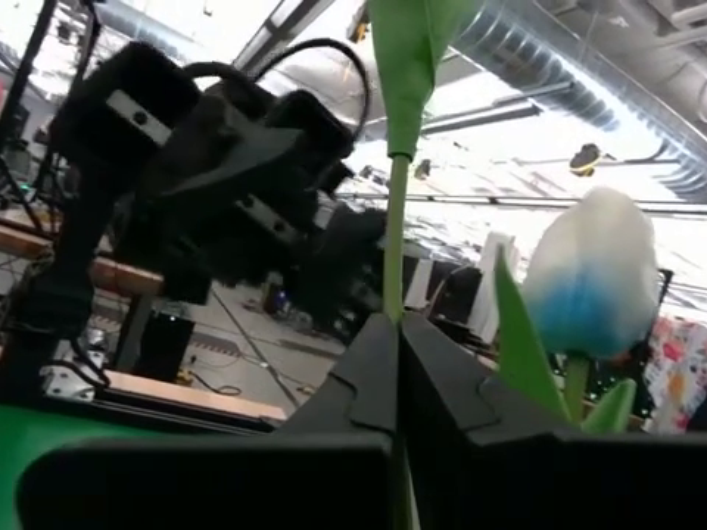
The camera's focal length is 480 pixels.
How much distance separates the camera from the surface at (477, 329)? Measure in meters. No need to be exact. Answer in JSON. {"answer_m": 3.99}
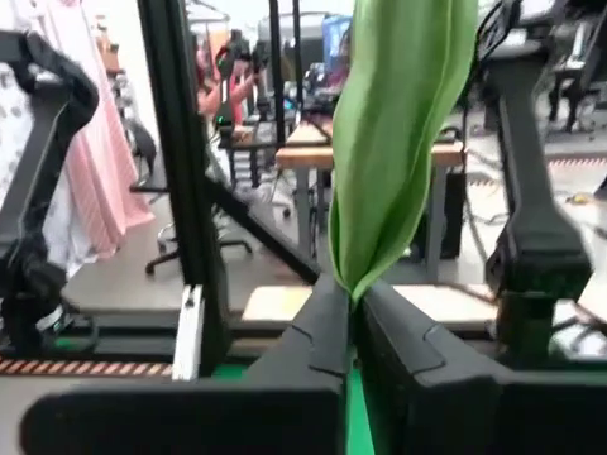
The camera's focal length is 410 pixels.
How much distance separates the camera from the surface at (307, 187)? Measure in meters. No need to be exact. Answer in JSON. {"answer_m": 1.72}
